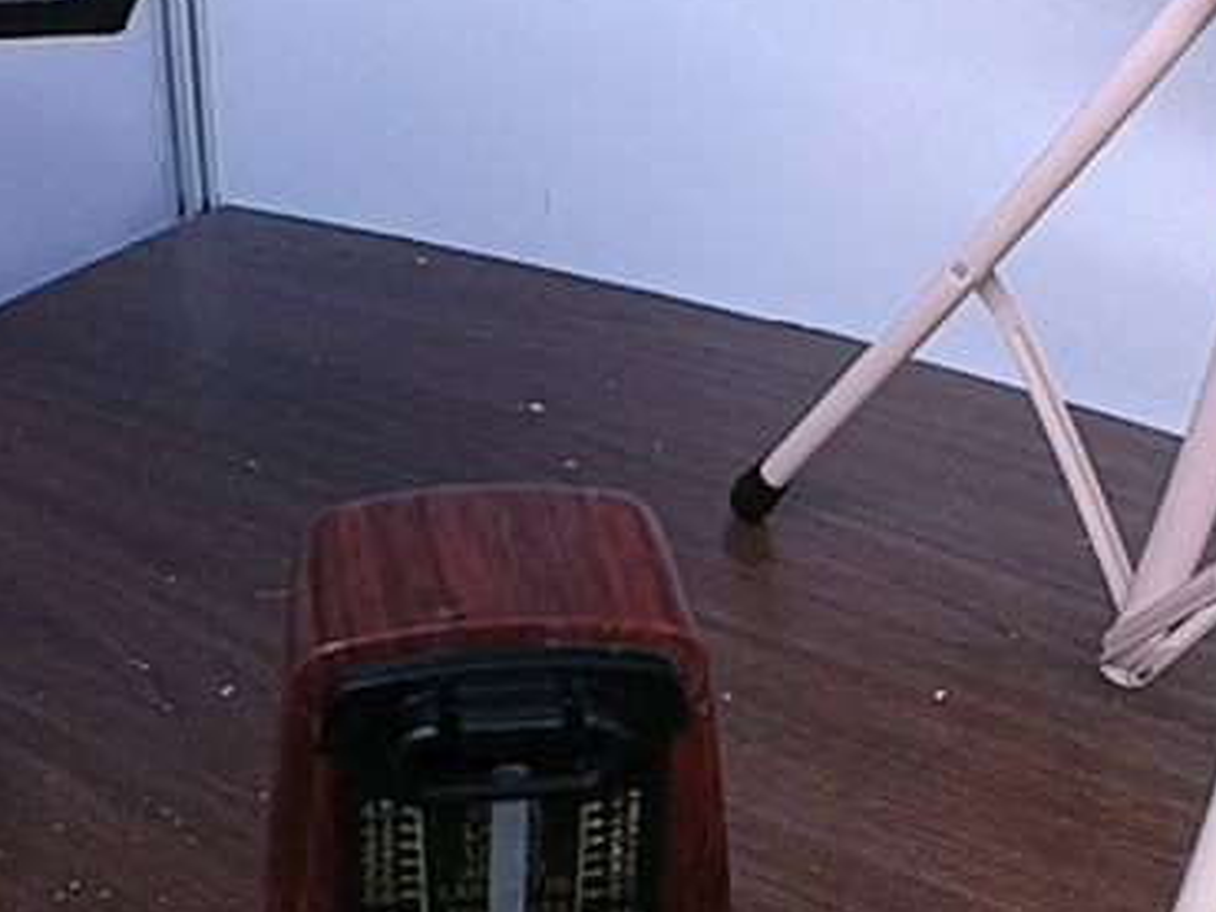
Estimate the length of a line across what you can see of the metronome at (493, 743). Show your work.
Actual size ≈ 4.0 cm
Edges: (280, 762), (711, 724)
Size in the image = √((711 - 280)² + (762 - 724)²) = 433 px
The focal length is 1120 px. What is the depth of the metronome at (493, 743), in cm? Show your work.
Depth = focal length · actual size / size in the image = 1120 · 4.0 / 433 = 10.3 cm
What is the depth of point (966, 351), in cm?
60.2
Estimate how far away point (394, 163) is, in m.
0.760
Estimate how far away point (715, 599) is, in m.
0.424
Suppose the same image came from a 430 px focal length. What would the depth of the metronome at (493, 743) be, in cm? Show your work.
Depth = focal length · actual size / size in the image = 430 · 4.0 / 433 = 4.0 cm
